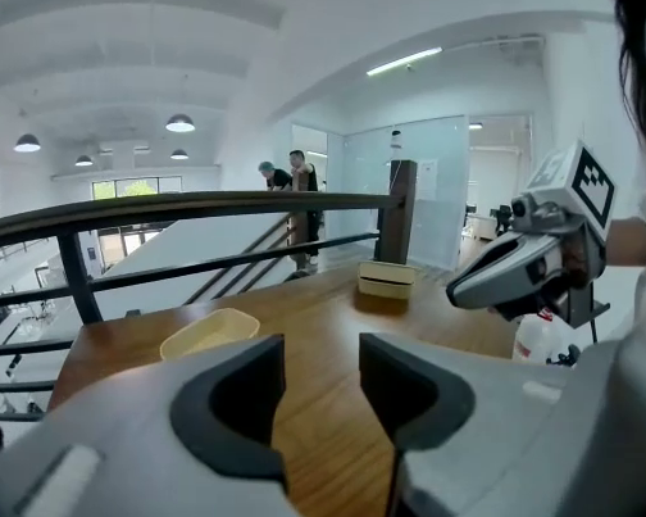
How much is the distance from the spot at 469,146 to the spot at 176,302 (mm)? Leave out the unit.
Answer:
4349
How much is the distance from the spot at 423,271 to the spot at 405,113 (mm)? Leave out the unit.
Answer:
2766
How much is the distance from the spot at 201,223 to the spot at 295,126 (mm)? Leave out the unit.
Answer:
2871
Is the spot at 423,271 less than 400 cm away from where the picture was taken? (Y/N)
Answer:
Y.
